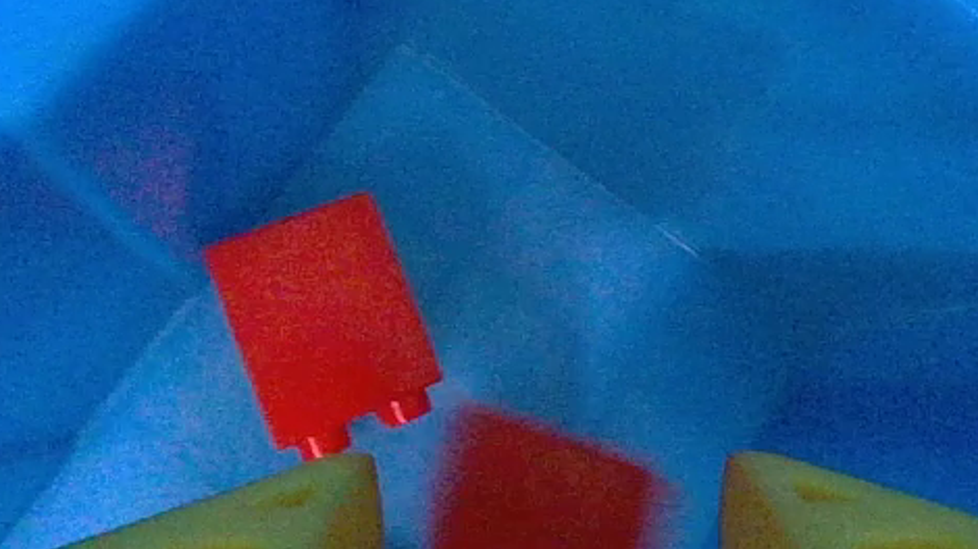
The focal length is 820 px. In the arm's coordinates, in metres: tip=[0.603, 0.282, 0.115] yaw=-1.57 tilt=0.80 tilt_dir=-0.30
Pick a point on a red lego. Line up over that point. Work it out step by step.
Red lego: at (315, 292)
Where the gripper would land: (429, 467)
Offset right in the image ≈ -0.027 m
Offset up in the image ≈ 0.031 m
Image right, in the arm's axes = (cos(yaw), sin(yaw)) = (cos(-1.57), sin(-1.57)) = (0.001, -1.000)
Image up, in the arm's axes = (-sin(yaw), cos(yaw)) = (1.000, 0.001)
Move = offset right × image right + offset up × image up = -0.027 × (0.001, -1.000) + 0.031 × (1.000, 0.001) = (0.031, 0.027) m
Goal = tip + move = (0.603, 0.282) + (0.031, 0.027) = (0.634, 0.309) m
Length of the move = √(0.031² + 0.027²) = 0.041 m
Lined up before moving (within 0.02 m)? 0.041 ≥ 0.02, so no
